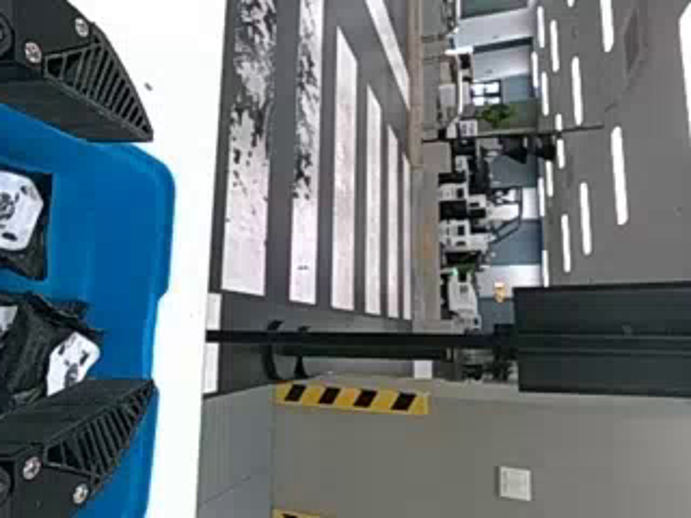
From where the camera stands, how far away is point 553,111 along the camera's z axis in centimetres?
658.7

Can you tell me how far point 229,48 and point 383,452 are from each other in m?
2.017

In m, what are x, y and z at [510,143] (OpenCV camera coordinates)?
(2.277, -1.606, 6.635)

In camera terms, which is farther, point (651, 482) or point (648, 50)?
point (648, 50)

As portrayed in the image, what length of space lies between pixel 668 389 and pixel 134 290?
1.540m

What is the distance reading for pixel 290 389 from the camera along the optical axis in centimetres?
243.4

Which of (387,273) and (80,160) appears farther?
(387,273)

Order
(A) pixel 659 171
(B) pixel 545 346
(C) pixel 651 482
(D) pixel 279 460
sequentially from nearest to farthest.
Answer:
(B) pixel 545 346 < (C) pixel 651 482 < (D) pixel 279 460 < (A) pixel 659 171

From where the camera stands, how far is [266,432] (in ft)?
7.612

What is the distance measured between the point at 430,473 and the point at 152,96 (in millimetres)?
2097

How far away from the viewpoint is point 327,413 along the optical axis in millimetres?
2334

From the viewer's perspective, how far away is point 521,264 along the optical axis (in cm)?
724.1

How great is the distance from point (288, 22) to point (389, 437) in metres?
2.394

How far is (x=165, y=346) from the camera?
525 mm

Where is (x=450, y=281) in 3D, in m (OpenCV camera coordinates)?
(1.614, 0.355, 7.428)

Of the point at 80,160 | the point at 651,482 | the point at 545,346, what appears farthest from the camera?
the point at 651,482

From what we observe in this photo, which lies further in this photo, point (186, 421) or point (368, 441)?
point (368, 441)

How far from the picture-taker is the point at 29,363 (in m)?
0.281

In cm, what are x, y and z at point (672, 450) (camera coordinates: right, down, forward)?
(127.7, 75.0, 190.6)

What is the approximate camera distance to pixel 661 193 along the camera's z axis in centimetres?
442.7

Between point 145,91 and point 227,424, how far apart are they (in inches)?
69.18

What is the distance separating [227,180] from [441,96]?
5.601 meters

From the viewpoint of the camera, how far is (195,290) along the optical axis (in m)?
0.584
